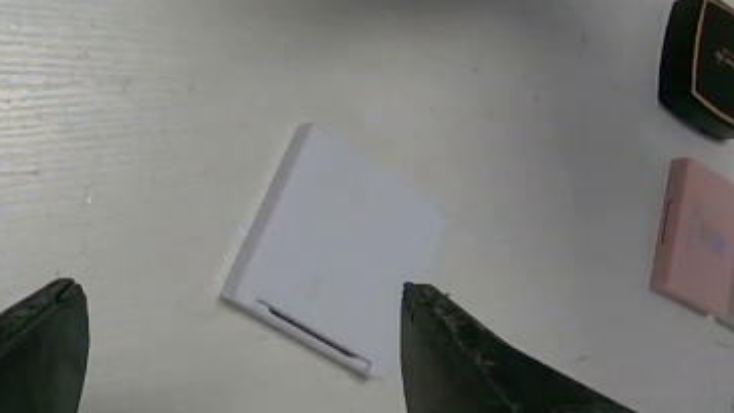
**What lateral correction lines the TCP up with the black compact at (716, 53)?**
245 millimetres right

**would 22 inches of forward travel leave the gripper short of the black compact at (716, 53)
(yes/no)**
no

